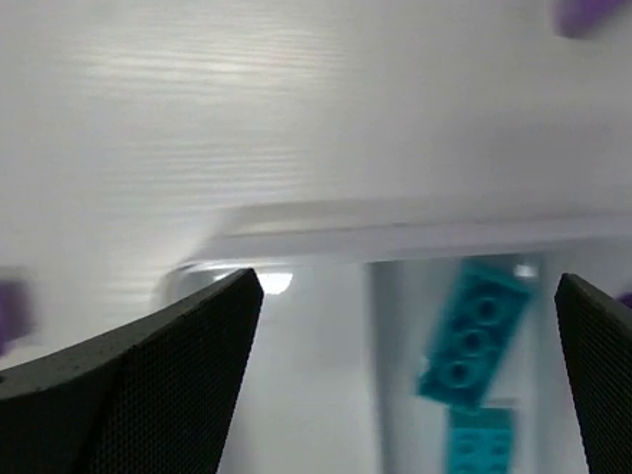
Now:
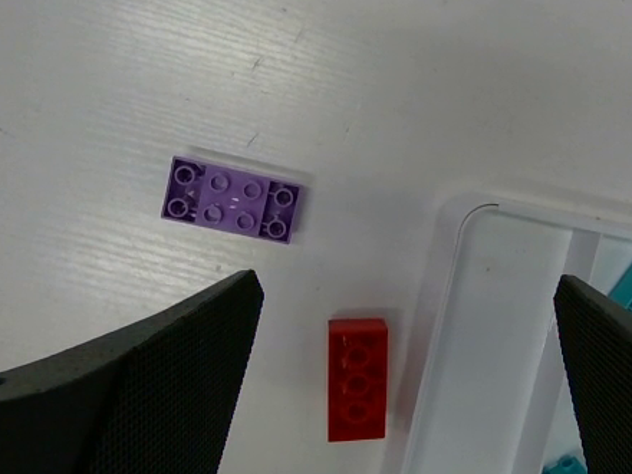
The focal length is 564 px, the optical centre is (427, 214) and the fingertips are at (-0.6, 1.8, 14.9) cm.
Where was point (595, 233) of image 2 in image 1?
[391, 262]
